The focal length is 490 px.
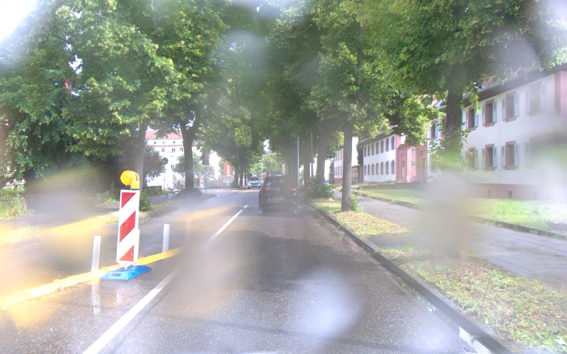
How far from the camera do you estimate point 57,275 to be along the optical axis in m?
7.07

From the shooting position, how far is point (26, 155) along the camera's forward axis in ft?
90.1

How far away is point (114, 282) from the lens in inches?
287

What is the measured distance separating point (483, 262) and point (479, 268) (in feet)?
1.52

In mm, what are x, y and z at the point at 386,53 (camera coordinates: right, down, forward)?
(1988, -2271, 9483)

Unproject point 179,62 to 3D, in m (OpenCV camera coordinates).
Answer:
(-4.17, -4.37, 19.71)

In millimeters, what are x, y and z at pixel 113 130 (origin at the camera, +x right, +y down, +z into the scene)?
(-6322, -1662, 18300)

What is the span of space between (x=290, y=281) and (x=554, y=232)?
709 cm

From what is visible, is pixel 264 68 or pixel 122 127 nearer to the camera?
pixel 122 127

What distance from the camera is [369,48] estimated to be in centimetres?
943

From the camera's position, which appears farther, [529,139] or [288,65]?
[529,139]

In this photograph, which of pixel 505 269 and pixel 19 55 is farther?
pixel 19 55

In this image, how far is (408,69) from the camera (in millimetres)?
8209

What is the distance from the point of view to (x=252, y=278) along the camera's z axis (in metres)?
7.27

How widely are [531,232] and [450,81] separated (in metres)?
5.34

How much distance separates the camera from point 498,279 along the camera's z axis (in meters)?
6.54

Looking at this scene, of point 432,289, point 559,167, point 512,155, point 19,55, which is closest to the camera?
point 432,289

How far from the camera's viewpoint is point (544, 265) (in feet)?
24.4

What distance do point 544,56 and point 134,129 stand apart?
15.3 meters

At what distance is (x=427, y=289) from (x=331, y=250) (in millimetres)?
3517

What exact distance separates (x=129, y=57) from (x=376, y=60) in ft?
49.7

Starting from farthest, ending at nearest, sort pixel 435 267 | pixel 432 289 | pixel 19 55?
pixel 19 55
pixel 435 267
pixel 432 289

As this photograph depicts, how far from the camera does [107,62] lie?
59.0 ft
